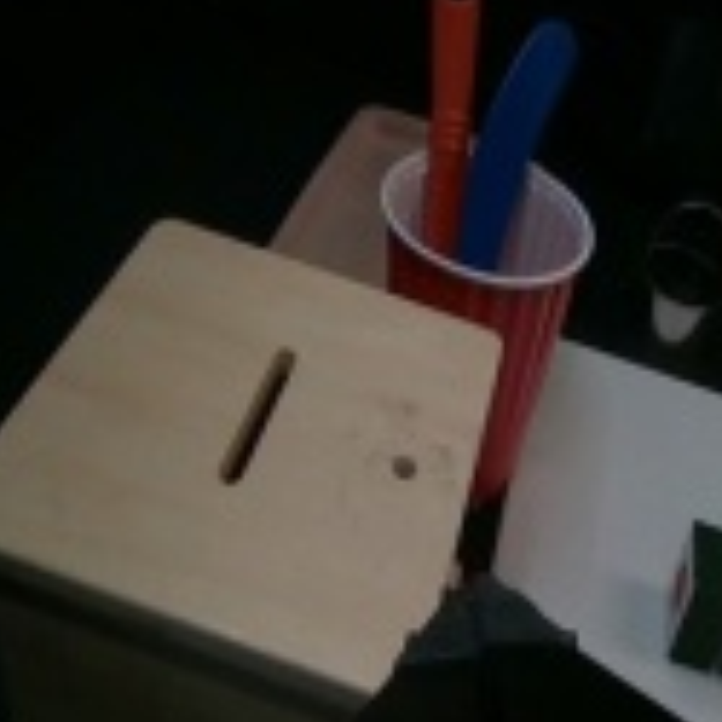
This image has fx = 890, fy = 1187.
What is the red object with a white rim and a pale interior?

A red cup

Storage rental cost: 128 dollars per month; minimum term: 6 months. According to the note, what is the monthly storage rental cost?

The storage rental costs 128 dollars per month.

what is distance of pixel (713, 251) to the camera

approx. 53.2 cm

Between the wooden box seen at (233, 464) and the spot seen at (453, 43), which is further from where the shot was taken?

the spot seen at (453, 43)

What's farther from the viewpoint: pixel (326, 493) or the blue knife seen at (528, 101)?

the blue knife seen at (528, 101)

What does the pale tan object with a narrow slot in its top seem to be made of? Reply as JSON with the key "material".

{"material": "wood"}

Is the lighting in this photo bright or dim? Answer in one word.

Dim

